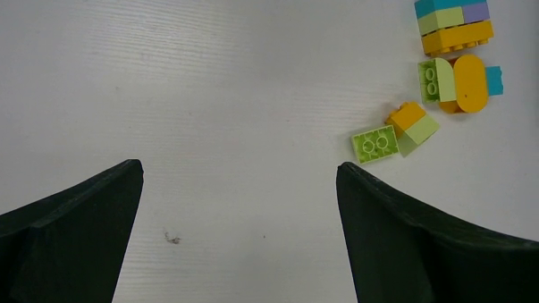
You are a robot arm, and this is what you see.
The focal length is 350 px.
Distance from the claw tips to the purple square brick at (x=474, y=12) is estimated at 358 mm.
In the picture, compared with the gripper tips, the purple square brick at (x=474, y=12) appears higher.
